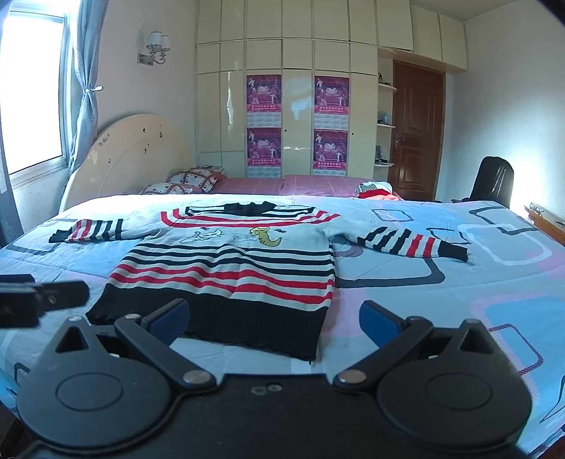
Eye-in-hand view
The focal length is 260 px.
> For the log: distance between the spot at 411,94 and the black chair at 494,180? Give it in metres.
1.628 metres.
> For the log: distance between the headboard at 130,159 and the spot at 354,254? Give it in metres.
1.629 metres.
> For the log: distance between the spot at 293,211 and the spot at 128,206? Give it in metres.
0.569 metres.
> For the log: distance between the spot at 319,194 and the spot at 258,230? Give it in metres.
1.224 metres.
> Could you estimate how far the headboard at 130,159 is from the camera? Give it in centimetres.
152.5 centimetres.
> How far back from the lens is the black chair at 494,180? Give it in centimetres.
194.9 centimetres.
